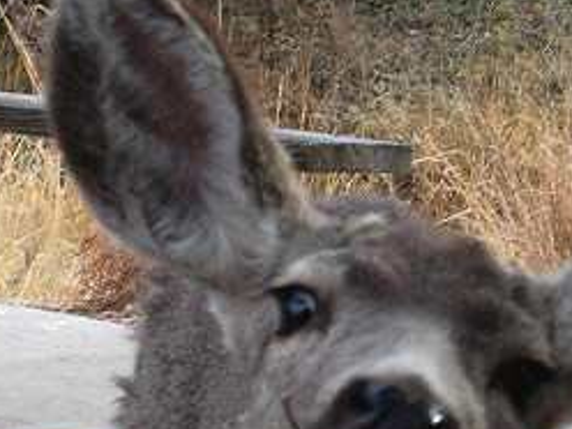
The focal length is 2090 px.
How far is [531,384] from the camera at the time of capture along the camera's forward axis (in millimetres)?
2490

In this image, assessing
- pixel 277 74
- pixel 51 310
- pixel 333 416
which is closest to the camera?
pixel 333 416

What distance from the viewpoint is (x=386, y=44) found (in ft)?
46.8

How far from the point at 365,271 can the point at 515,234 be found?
6.89 metres

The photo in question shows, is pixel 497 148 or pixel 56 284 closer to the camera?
pixel 56 284

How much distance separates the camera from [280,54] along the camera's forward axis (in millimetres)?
14054

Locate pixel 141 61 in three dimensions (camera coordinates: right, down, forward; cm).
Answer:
(-18, -19, 259)

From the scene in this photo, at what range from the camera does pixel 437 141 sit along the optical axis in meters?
11.6

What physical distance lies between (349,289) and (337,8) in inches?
476

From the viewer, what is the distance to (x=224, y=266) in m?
2.64

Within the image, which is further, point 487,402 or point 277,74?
point 277,74

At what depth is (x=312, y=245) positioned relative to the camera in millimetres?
2578

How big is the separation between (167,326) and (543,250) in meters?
5.72

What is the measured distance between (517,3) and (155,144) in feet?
39.5

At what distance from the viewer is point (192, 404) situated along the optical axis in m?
3.29

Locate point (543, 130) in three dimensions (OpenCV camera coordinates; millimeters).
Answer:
(1321, -434, 10688)

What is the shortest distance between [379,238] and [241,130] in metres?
0.24

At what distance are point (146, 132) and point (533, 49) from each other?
39.0 feet

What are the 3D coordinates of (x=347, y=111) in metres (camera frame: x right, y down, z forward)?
(0.39, -0.66, 13.45)

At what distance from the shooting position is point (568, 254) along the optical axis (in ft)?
29.8

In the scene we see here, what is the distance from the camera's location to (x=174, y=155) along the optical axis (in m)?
2.65

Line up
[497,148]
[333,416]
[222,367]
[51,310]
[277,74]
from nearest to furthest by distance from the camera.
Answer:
[333,416]
[222,367]
[51,310]
[497,148]
[277,74]

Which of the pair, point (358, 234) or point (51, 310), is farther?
point (51, 310)
